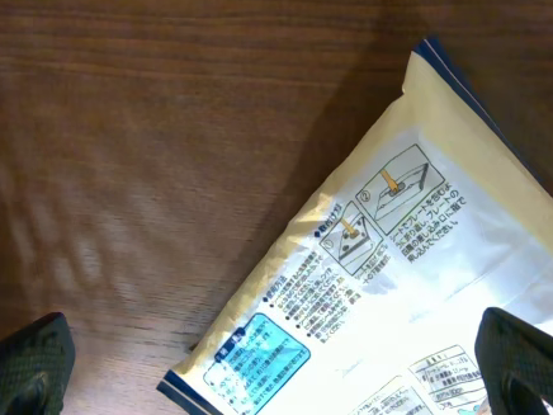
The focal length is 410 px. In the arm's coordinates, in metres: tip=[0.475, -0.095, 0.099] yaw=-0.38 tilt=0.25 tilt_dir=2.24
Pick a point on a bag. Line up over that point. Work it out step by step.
Bag: at (430, 236)
Where the gripper would land: (319, 204)
Offset right in the image ≈ 0.041 m
Offset up in the image ≈ 0.002 m
Image right, in the arm's axes = (cos(yaw), sin(yaw)) = (cos(-0.38), sin(-0.38)) = (0.929, -0.371)
Image up, in the arm's axes = (-sin(yaw), cos(yaw)) = (0.371, 0.929)
Move = offset right × image right + offset up × image up = 0.041 × (0.929, -0.371) + 0.002 × (0.371, 0.929) = (0.039, -0.013) m
Goal = tip + move = (0.475, -0.095) + (0.039, -0.013) = (0.514, -0.108) m
Distance to move = √(0.039² + (-0.013)²) = 0.041 m
Lined up to begin with (within 0.02 m)? 0.041 ≥ 0.02, so no
